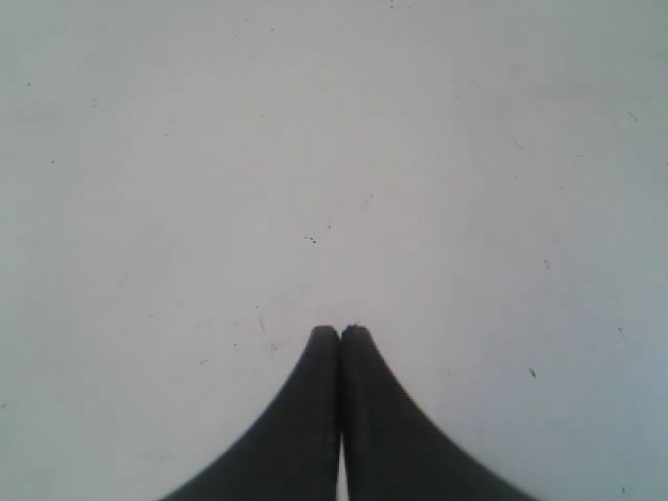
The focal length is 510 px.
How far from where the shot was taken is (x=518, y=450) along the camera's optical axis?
0.787ft

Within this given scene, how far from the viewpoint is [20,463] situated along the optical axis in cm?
24.1

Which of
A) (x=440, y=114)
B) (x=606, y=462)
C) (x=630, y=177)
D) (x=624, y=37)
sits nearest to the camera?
(x=606, y=462)

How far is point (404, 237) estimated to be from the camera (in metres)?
0.34

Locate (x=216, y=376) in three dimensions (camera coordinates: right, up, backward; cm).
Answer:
(-6.0, -7.8, -26.9)

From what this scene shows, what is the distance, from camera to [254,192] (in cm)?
36.7

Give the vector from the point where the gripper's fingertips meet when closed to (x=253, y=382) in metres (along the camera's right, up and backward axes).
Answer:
(-0.042, -0.048, -0.147)

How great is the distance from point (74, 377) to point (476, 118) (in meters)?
0.34

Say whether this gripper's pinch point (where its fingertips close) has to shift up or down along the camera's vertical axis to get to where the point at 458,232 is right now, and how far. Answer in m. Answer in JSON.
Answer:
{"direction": "up", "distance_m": 0.029}

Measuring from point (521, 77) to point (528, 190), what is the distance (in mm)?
149

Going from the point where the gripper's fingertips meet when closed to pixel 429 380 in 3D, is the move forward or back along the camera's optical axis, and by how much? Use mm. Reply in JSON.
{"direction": "forward", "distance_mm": 145}

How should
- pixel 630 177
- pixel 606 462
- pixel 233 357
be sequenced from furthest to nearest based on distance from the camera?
1. pixel 630 177
2. pixel 233 357
3. pixel 606 462

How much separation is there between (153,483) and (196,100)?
0.31 metres

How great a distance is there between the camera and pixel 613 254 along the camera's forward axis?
0.33 m

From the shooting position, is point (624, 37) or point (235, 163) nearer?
point (235, 163)

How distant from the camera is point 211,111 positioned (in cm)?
43.5

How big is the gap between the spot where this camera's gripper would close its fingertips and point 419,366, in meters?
0.16

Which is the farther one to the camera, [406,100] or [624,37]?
[624,37]

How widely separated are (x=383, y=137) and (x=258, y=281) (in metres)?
0.17

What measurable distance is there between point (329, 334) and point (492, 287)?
216mm

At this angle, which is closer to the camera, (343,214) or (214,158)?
(343,214)

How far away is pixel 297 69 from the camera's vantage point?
0.48 m

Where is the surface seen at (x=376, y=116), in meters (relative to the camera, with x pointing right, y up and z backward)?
(0.037, 0.093, -0.429)

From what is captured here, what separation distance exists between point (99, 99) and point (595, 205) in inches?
15.85

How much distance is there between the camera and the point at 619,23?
20.72 inches

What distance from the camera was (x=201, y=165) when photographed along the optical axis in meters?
0.39

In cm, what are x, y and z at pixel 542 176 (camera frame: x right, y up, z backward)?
(15.4, 3.7, -37.8)
